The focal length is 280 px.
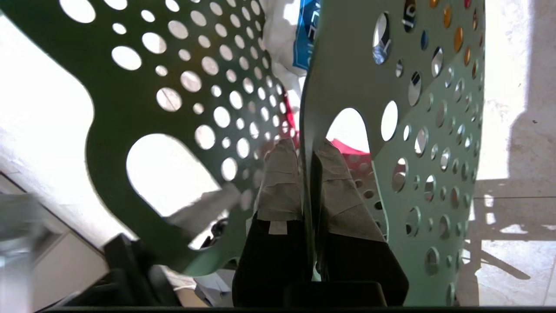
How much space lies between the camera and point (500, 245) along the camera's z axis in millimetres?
525

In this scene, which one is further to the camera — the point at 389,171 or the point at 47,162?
the point at 47,162

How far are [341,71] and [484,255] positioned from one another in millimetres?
615

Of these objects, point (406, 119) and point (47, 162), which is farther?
point (47, 162)

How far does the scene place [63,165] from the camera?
0.990m

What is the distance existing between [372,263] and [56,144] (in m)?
1.155

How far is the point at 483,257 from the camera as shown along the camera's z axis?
555 mm

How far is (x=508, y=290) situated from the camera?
0.565 m

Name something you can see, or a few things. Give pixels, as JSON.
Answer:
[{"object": "floor", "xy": [516, 131]}]

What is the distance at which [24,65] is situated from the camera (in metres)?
0.733

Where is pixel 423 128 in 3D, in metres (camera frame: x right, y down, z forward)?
(0.102, -0.019, 0.197)

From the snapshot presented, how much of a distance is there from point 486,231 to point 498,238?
25 millimetres

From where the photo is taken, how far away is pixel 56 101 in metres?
0.785

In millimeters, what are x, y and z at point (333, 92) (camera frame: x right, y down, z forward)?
(26, -30, 131)

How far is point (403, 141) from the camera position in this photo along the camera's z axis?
183 mm

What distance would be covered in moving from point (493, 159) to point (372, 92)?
0.405 metres

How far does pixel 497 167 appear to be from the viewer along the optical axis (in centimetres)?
44.2
